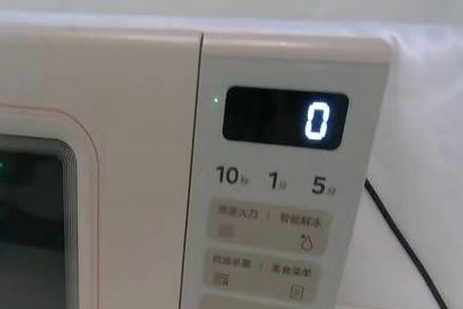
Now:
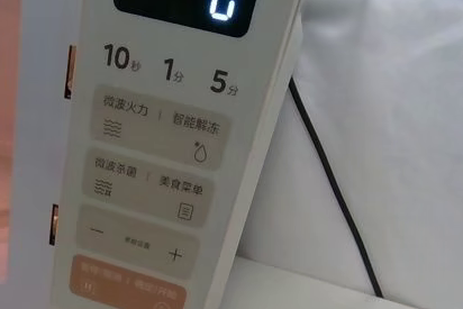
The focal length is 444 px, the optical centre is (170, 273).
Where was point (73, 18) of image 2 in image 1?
[188, 149]
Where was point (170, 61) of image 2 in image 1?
[274, 174]
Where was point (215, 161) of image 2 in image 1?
[320, 248]
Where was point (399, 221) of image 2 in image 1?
[460, 248]
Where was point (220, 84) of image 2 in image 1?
[320, 187]
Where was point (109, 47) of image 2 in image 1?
[221, 168]
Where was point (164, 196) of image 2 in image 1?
[277, 280]
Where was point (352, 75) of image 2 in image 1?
[393, 122]
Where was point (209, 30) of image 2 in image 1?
[306, 147]
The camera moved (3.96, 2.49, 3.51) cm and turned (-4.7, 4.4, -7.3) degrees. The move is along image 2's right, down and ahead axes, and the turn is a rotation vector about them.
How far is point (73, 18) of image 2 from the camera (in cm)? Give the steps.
In image 1: (188, 149)
Lens distortion: small
Corrected for the turn = (188, 149) rotated by (4.7, -4.4, 7.3) degrees = (172, 110)
Shift in x = 172 - 73 = 99 px
Pixels from centre = 172 - 170 = 2 px
Depth = (focal length * move right - pixels from centre * move ahead) / shift = (444 * 3.96 - 2 * 3.51) / 99 = (1758.24 - 7.02) / 99 = 1751.22 / 99 = 17.7 cm
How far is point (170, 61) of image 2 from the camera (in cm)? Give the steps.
In image 1: (274, 174)
Lens distortion: small
Corrected for the turn = (274, 174) rotated by (4.7, -4.4, 7.3) degrees = (254, 149)
Shift in y = 149 - 61 = 88 px
Pixels from centre = 149 - 273 = -124 px
Depth = (focal length * move down - pixels from centre * move ahead) / shift = (444 * 2.49 - (-124) * 3.51) / 88 = (1105.56 - (-435.24)) / 88 = 1540.8 / 88 = 17.5 cm
